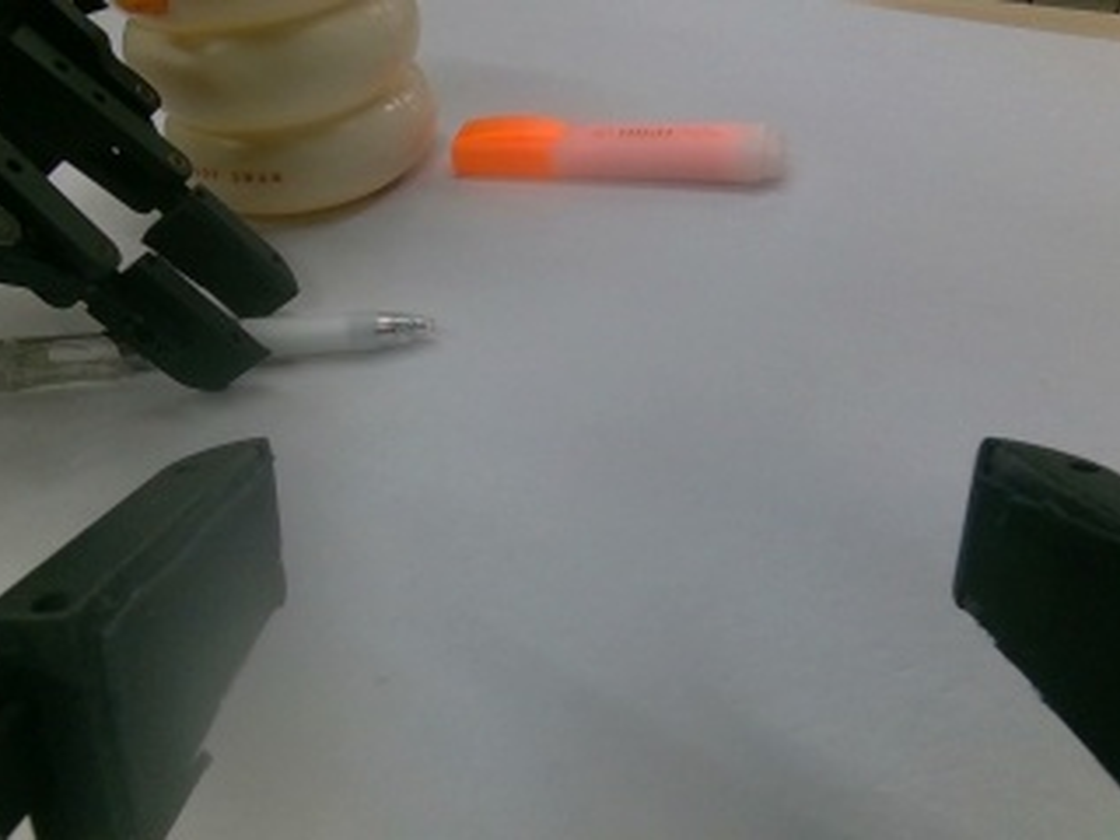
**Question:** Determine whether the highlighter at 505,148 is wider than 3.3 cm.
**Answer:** Nope

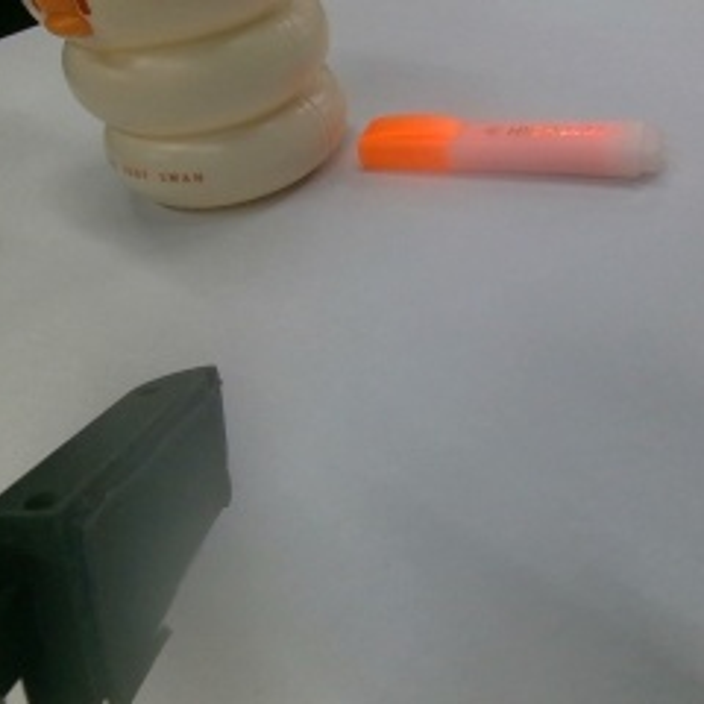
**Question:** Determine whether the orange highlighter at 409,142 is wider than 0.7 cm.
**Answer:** Yep

